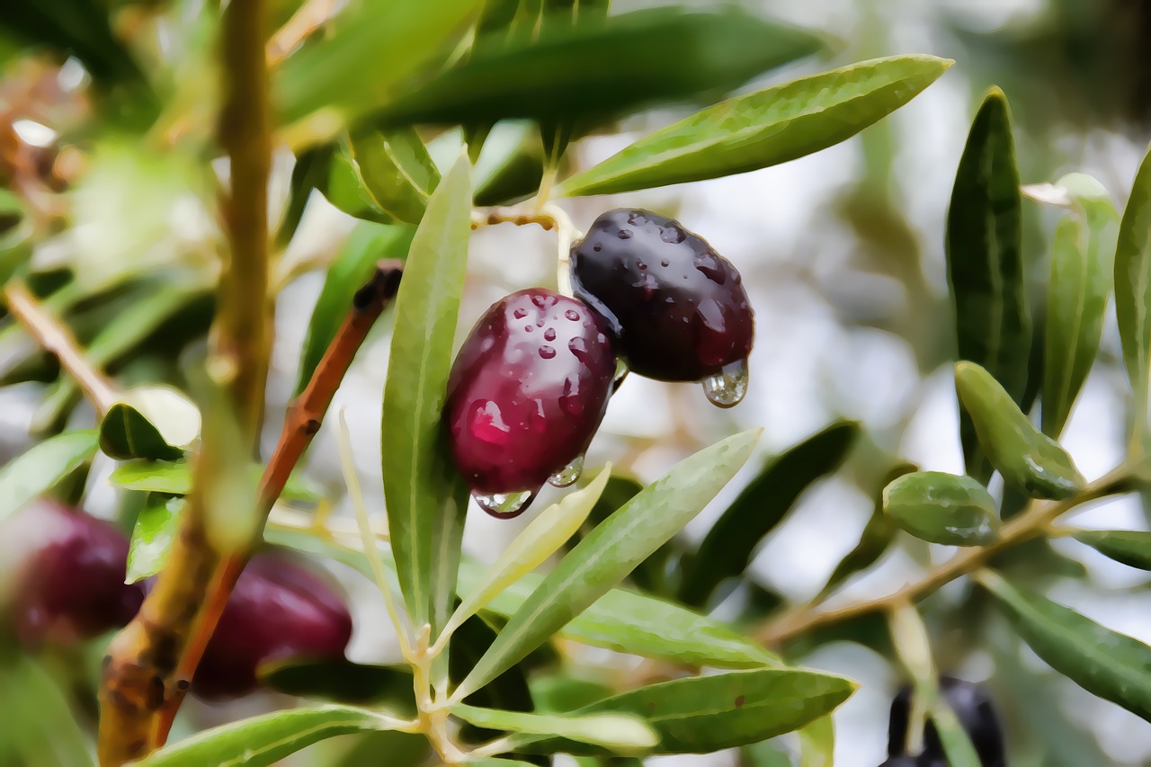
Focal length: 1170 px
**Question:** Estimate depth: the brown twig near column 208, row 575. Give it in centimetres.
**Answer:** About 9.9cm

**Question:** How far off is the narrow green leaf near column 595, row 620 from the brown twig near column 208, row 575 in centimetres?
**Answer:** About 4.5cm

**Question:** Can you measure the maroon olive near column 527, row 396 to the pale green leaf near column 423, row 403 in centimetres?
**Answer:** About 1.0cm

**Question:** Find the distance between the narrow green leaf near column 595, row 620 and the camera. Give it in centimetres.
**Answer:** About 12.7cm

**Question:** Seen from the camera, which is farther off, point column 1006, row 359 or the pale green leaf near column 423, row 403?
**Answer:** Point column 1006, row 359

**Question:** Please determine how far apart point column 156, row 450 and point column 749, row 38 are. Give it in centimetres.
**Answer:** About 7.7cm

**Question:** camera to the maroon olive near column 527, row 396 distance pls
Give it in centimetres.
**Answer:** About 10.8cm

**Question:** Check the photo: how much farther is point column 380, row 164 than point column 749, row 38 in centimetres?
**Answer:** About 3.0cm

